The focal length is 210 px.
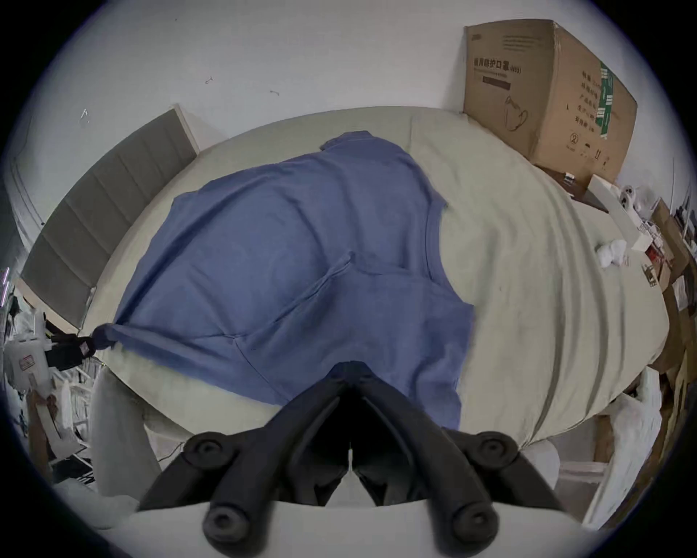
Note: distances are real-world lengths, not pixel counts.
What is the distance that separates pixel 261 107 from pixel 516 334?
127.3 cm

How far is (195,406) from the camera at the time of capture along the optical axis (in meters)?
0.170

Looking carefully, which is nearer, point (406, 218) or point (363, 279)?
point (363, 279)

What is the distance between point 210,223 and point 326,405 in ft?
1.360

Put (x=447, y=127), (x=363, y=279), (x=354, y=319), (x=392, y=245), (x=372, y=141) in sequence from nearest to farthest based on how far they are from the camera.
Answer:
1. (x=354, y=319)
2. (x=363, y=279)
3. (x=392, y=245)
4. (x=372, y=141)
5. (x=447, y=127)

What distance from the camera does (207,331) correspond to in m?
0.206

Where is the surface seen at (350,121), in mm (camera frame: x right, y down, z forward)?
(9, -567, 601)

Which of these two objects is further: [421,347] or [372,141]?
[372,141]

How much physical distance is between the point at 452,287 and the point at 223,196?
454 mm

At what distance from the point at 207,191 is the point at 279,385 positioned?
49.2 cm

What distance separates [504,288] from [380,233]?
17.0 cm

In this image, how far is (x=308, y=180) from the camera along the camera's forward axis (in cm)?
36.7

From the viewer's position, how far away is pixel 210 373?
0.184m

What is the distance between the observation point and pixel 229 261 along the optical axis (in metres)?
0.272

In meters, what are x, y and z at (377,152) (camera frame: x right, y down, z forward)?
(0.065, -0.283, 0.402)

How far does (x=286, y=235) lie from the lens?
28.2 centimetres

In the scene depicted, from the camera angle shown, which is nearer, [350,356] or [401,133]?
[350,356]

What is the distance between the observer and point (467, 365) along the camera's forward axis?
0.160 meters

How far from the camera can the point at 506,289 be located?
193 millimetres

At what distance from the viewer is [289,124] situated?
71.6 cm

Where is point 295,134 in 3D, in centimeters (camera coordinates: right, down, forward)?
(-18.3, -50.2, 58.7)

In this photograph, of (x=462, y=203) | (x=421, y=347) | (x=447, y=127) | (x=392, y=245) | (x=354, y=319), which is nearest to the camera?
(x=421, y=347)

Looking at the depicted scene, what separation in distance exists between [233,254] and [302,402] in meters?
0.274
